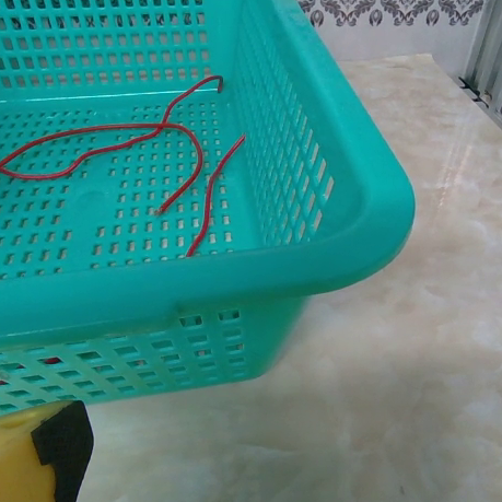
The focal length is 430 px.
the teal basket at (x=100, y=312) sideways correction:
0.040 metres left
